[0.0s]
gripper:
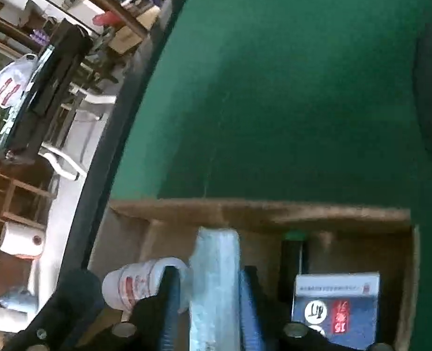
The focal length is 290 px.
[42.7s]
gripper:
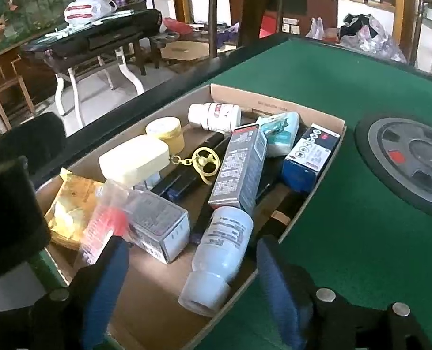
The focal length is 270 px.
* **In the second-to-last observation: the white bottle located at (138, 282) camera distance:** 0.149m
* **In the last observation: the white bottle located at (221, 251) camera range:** 0.169m
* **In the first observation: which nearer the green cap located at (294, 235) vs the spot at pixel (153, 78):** the green cap located at (294, 235)
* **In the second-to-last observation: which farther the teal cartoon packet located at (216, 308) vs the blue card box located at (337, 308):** the teal cartoon packet
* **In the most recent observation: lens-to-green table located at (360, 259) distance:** 0.193m
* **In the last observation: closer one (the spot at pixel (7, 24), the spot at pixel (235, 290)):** the spot at pixel (235, 290)
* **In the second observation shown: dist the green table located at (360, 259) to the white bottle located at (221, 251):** 0.120m
